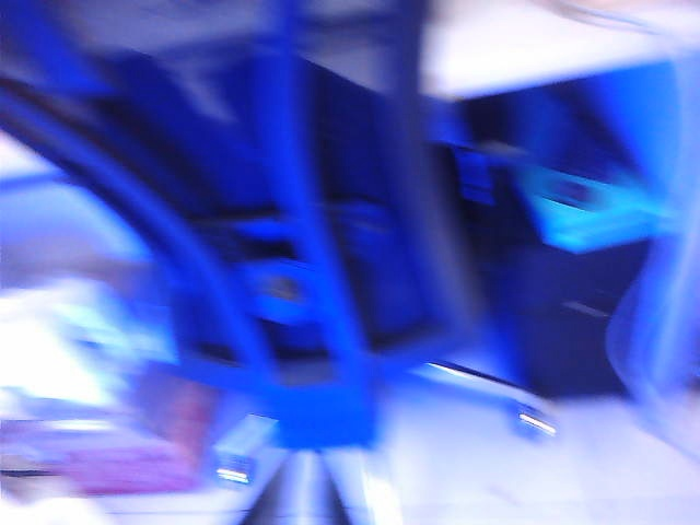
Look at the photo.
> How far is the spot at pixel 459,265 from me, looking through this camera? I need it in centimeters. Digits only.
60.0
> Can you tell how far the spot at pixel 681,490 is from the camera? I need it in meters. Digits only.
0.863
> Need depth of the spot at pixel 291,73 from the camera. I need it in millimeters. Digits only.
384
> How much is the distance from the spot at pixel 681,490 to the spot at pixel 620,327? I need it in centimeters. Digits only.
30.2
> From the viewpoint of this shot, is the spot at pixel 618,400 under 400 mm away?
No
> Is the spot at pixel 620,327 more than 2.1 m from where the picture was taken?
No
